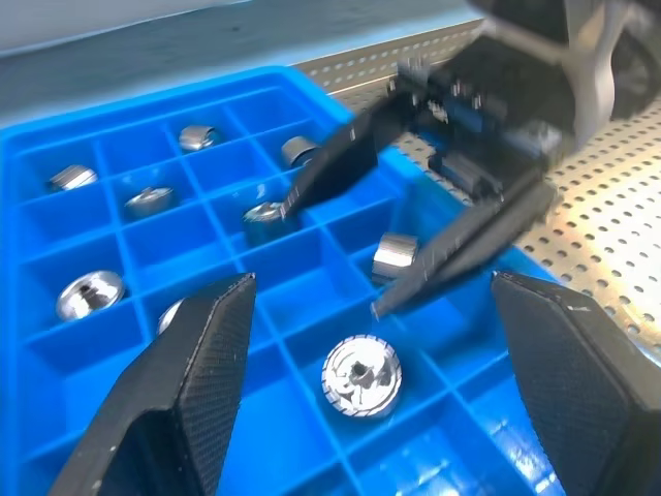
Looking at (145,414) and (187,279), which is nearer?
(145,414)

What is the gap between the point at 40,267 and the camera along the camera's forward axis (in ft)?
0.713

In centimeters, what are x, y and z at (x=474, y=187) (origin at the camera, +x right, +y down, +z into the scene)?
(5.6, -2.5, 15.5)

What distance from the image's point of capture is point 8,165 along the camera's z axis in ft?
0.851

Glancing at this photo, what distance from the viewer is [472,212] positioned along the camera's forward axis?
0.478 ft

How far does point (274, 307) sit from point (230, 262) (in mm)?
37

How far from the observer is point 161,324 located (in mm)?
204

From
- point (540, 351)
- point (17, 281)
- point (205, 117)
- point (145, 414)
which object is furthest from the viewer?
point (205, 117)

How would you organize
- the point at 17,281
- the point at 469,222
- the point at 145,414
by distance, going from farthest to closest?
the point at 17,281 → the point at 469,222 → the point at 145,414

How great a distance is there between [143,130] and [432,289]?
0.267m

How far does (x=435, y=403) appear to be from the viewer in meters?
0.169

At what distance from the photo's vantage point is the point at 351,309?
0.199 meters

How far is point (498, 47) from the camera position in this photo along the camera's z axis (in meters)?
0.155

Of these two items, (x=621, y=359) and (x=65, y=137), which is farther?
(x=65, y=137)

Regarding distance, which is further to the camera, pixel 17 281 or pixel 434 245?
pixel 17 281

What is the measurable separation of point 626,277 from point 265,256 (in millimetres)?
232

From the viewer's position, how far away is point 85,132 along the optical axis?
296 millimetres

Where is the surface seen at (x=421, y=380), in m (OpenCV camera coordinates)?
(0.042, 0.059, 0.185)

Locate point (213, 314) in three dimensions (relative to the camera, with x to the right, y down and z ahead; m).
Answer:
(-0.023, 0.012, 0.079)

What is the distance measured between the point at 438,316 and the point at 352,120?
0.116 metres

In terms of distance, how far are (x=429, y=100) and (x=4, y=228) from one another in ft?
0.744

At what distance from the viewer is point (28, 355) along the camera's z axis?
17.7cm

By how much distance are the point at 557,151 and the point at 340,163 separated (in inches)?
3.31
